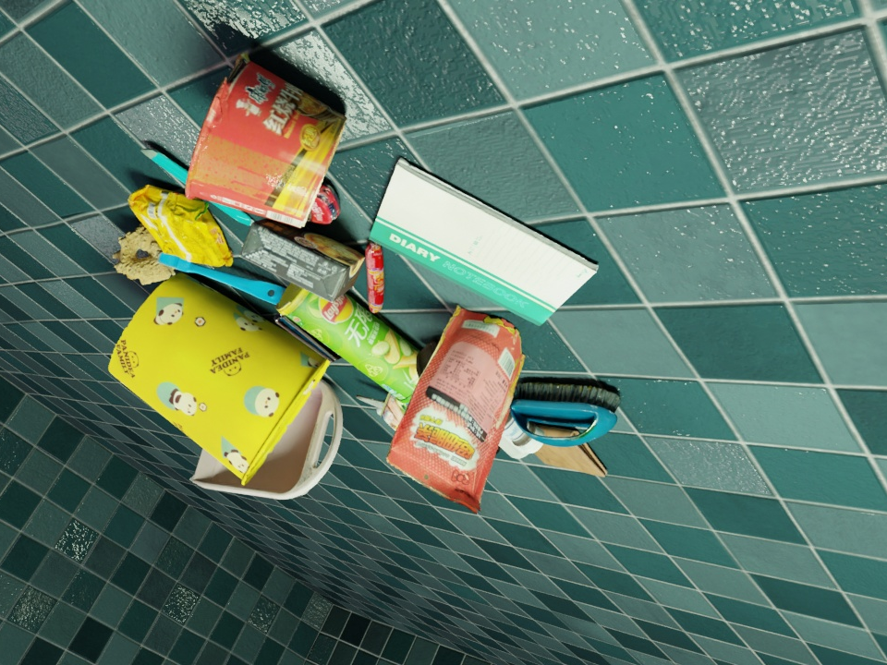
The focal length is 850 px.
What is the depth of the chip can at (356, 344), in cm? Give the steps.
Edge pixels: (288, 286), (418, 382)
Actual size across the view ≈ 20.4 cm
Apparent size = √((418 − 288)² + (382 − 286)²) = 162 px
Distance = focal length × actual size ÷ apparent size = 850 × 20.4 ÷ 162 = 107.0 cm
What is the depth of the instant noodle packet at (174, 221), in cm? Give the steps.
Edge pixels: (130, 207), (228, 245)
Actual size across the view ≈ 13.4 cm
Apparent size = √((228 − 130)² + (245 − 207)²) = 105 px
Distance = focal length × actual size ÷ apparent size = 850 × 13.4 ÷ 105 = 108.5 cm
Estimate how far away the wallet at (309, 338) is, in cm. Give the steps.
Edge pixels: (276, 317), (338, 360)
Actual size across the view ≈ 10.0 cm
Apparent size = √((338 − 276)² + (360 − 317)²) = 75 px
Distance = focal length × actual size ÷ apparent size = 850 × 10.0 ÷ 75 = 113.3 cm
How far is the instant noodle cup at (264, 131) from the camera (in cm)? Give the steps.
Edge pixels: (247, 55), (191, 198)
Actual size across the view ≈ 13.8 cm
Apparent size = √((247 − 191)² + (198 − 55)²) = 154 px
Distance = focal length × actual size ÷ apparent size = 850 × 13.8 ÷ 154 = 76.2 cm
